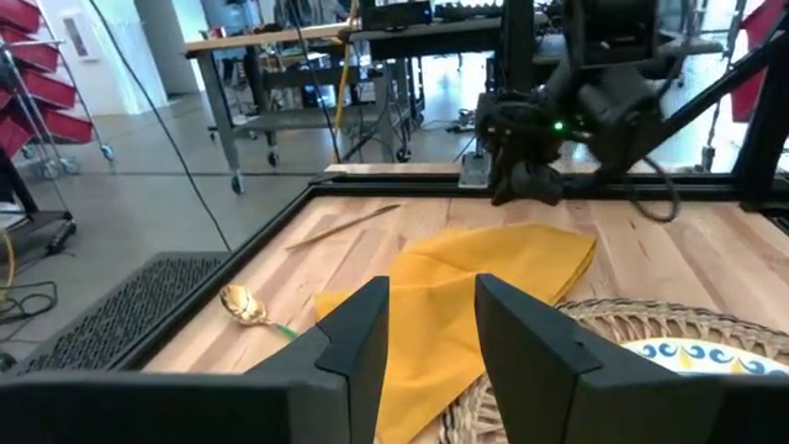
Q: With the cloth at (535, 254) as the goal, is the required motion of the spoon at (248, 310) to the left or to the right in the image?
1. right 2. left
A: 1
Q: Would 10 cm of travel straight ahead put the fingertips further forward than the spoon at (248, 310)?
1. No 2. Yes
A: 1
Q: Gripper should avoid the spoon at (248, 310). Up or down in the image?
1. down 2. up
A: 2
